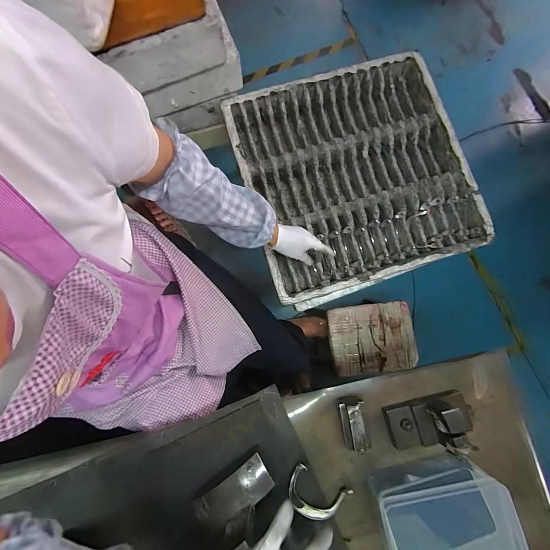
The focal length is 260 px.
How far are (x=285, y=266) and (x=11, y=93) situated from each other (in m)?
0.563

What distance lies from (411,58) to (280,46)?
1.226 m

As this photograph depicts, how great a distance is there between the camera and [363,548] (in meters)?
0.422

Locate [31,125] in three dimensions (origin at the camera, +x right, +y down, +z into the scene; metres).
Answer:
(-0.147, -0.090, 0.156)

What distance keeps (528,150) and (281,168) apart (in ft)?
5.262

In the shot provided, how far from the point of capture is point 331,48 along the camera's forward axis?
1493 millimetres

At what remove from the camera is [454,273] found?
1.274 metres

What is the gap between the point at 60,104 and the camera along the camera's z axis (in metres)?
0.161

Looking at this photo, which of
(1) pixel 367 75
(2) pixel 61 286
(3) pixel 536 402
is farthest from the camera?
(3) pixel 536 402

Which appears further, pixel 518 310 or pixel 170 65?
pixel 518 310

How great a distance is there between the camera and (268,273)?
4.119ft

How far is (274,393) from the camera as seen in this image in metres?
0.457

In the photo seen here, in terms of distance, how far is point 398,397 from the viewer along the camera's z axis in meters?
0.447

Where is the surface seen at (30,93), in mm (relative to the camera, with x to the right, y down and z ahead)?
(-140, -104, 148)

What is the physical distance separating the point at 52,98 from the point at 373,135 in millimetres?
690

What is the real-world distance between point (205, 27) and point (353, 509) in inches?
35.54

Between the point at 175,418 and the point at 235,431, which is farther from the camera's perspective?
the point at 175,418

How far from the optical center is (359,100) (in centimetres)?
70.7

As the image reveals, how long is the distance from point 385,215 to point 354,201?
0.087 meters

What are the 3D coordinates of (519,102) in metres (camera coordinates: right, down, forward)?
(1.421, -1.001, 1.506)

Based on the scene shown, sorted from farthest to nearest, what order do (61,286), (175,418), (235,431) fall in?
(175,418), (235,431), (61,286)

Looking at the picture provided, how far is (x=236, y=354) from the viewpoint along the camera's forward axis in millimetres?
577

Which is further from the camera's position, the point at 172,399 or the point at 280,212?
the point at 280,212
